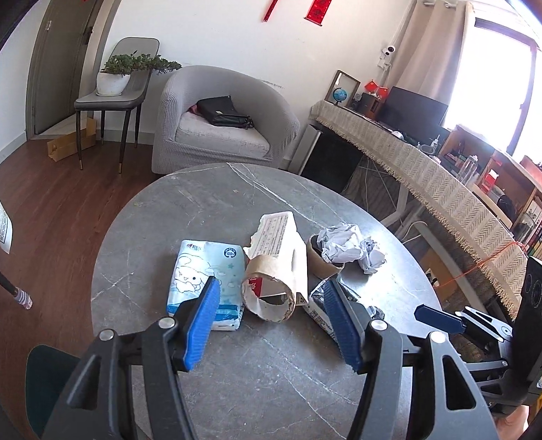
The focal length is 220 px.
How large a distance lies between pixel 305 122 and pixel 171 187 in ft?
5.36

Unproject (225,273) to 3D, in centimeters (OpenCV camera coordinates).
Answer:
(-3.7, 4.3, 16.8)

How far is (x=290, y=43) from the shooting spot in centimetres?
117.5

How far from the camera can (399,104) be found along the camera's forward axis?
128.7 cm

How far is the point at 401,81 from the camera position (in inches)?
49.69

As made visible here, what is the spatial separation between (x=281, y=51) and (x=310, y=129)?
25.78 inches

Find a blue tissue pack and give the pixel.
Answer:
(206, 275)

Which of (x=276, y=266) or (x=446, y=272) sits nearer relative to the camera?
(x=276, y=266)

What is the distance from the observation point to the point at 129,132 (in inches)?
50.68

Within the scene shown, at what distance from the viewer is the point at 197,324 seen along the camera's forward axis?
0.08 metres

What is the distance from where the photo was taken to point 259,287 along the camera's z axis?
0.17 m

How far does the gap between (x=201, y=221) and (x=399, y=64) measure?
2.05 meters

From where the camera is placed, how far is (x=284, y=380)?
0.424 ft

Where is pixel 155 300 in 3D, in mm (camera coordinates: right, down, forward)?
(-90, 63, 144)

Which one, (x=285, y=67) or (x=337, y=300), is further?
(x=285, y=67)

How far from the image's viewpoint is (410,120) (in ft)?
3.92

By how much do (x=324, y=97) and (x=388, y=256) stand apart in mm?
1613

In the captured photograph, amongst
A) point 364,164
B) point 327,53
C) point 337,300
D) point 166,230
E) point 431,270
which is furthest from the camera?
point 364,164

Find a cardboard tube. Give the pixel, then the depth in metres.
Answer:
(269, 292), 0.169 metres
